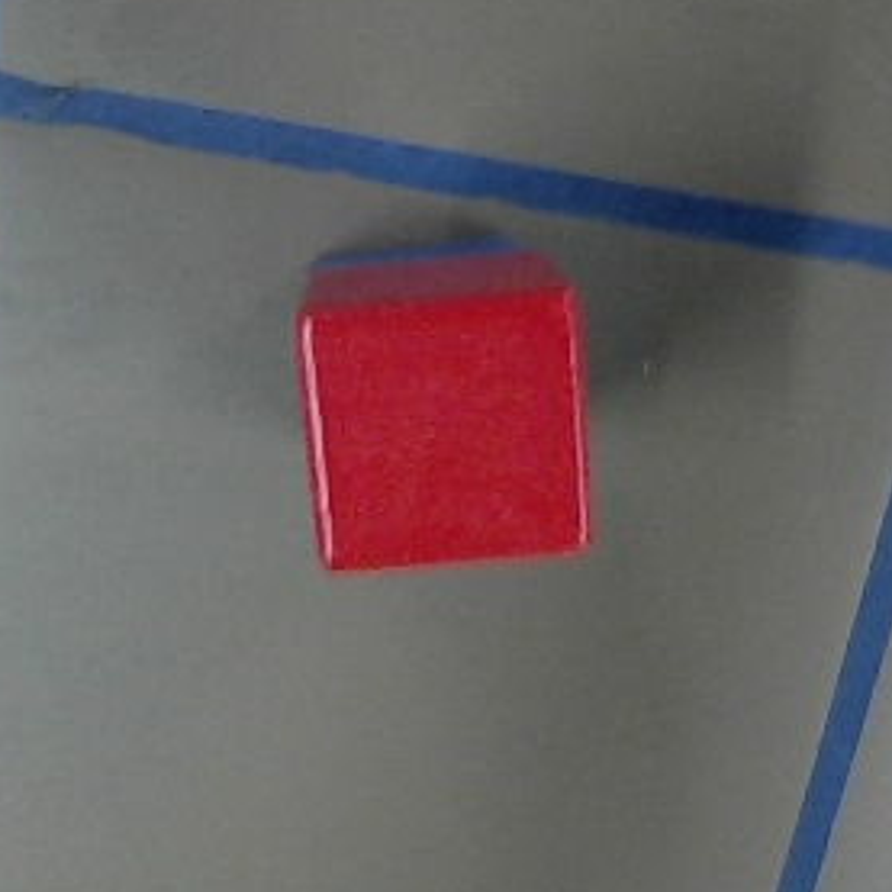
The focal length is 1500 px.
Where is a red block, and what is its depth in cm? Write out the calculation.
Position in the image: (436, 355)
Edges: (306, 417), (582, 394)
Apparent size = sqrt((582 - 306)^2 + (417 - 394)^2) = 277 px
Real size: about 5.0 cm
Depth = focal length * real size / apparent size = 1500 * 5.0 / 277 = 27.1 cm
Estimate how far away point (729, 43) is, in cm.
33.6
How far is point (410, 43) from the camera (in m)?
0.335
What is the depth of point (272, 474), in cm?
36.2
